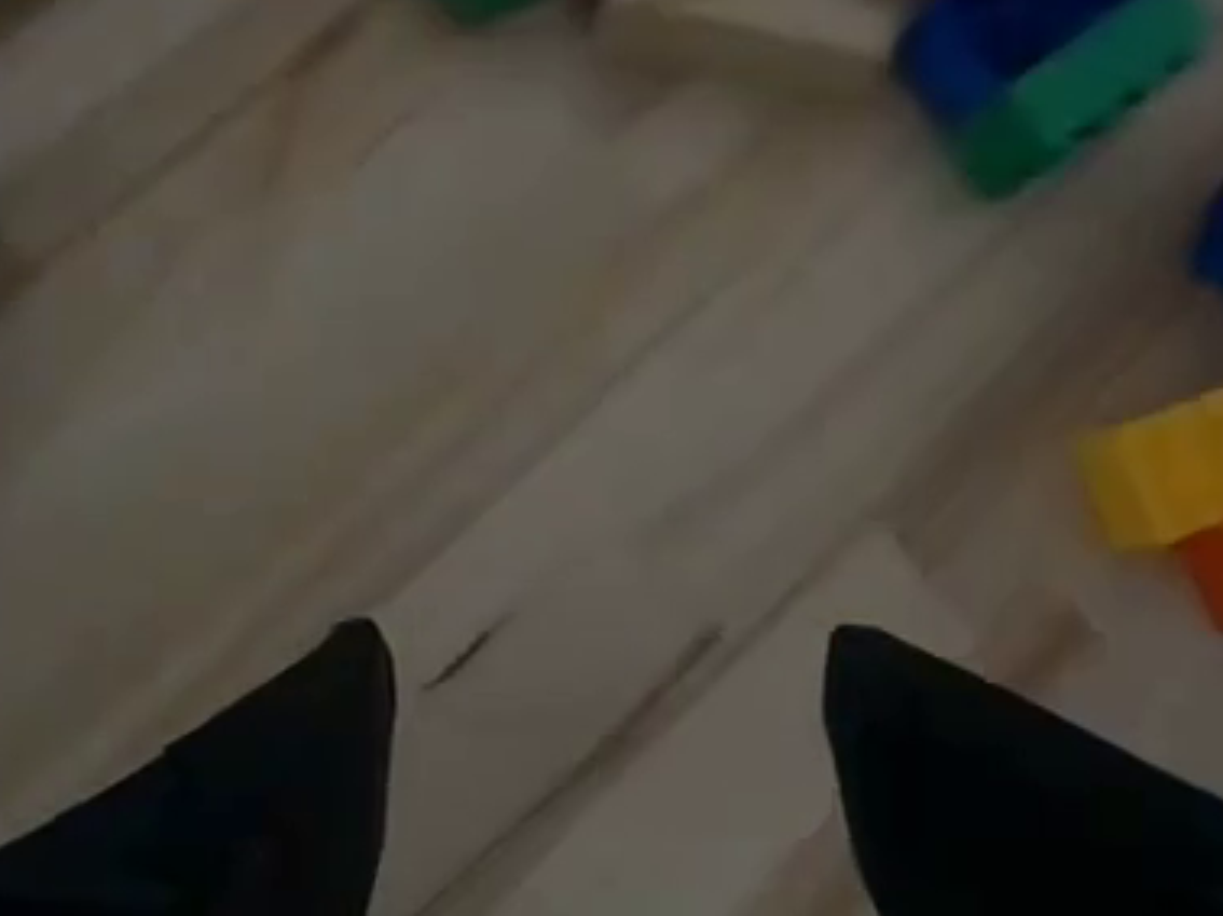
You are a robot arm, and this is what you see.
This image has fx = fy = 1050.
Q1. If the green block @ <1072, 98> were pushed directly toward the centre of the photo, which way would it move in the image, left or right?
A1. Left

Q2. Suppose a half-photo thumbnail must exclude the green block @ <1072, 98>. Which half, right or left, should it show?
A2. Left

